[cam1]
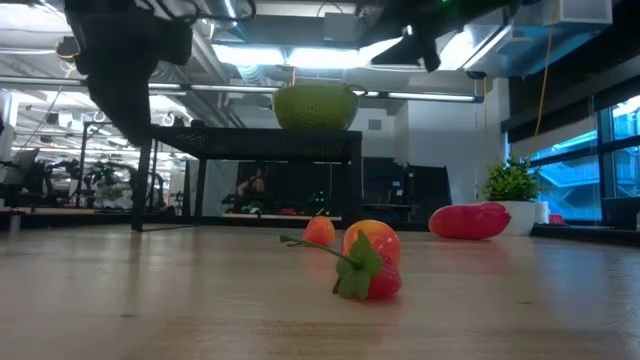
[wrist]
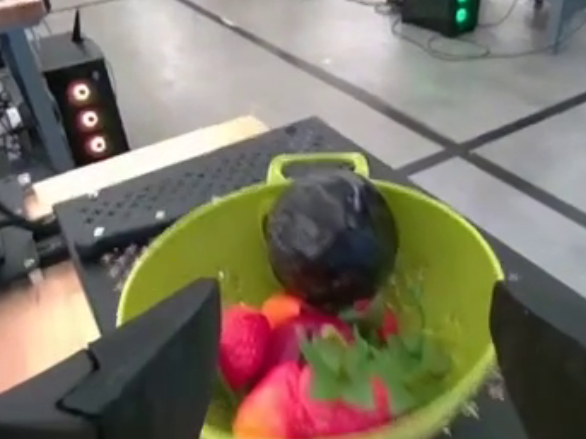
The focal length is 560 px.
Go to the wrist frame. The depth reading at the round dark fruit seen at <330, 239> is 23 centimeters.
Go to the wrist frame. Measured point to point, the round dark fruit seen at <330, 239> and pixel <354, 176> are 4 centimeters apart.
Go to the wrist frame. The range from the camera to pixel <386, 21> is 369 centimeters.
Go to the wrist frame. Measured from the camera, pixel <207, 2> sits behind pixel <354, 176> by 411 centimeters.
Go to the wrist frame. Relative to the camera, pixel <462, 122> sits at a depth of 252 centimeters.
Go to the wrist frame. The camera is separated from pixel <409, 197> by 27 centimeters.
